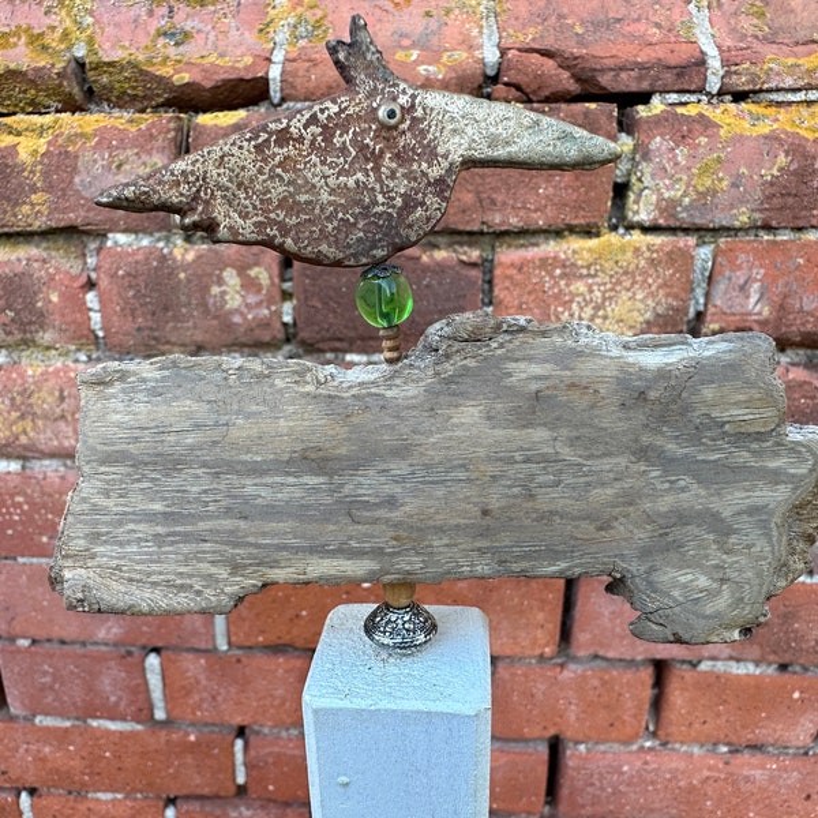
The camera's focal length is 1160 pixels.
To grasp the green glass bead, what opening width is needed? Answer: 22 mm
Roughly how long would you say the metal bird sculpture is? Answer: 187 mm
I'm wondering how far the metal bird sculpture at (355, 167) is from the green glass bead at (383, 296). Answer: 50 mm
